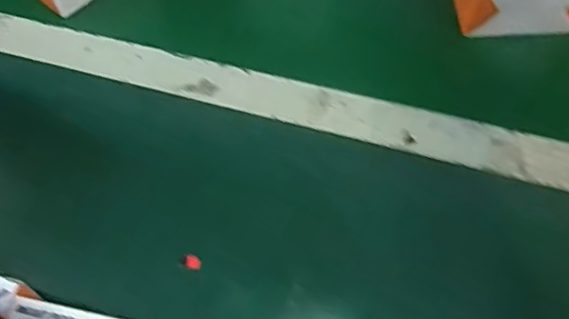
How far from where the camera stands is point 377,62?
0.62 metres

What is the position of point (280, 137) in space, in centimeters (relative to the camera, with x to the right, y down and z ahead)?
(-0.3, -1.7, 45.6)

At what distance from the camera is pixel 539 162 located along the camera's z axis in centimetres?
45.0

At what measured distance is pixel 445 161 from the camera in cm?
45.2

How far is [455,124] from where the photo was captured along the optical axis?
18.25 inches

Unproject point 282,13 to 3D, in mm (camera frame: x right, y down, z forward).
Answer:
(-2, -148, 602)

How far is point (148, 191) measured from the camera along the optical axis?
0.44 metres

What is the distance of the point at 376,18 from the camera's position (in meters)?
0.60

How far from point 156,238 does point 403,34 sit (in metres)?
0.33

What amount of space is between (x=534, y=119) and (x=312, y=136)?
25.3 cm

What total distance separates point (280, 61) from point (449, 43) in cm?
16.9

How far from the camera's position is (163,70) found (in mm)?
483

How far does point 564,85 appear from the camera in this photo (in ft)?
1.84

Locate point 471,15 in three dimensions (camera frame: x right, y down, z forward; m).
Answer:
(0.153, -0.119, 0.495)

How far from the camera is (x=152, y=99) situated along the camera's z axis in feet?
1.53
